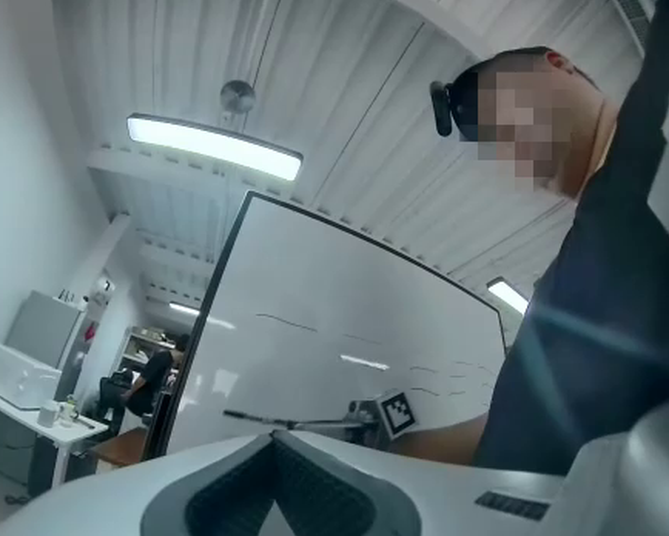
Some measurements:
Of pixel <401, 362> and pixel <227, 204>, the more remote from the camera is pixel <227, 204>.
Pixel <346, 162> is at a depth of 1.84m.
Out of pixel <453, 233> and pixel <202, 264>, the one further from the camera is pixel <202, 264>.
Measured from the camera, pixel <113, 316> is 2.10m away.
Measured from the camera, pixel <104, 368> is 1.94m away.
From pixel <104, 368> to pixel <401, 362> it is 3.63m.
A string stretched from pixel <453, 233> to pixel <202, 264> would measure 3.00m.
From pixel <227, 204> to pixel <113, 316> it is 2.18m.
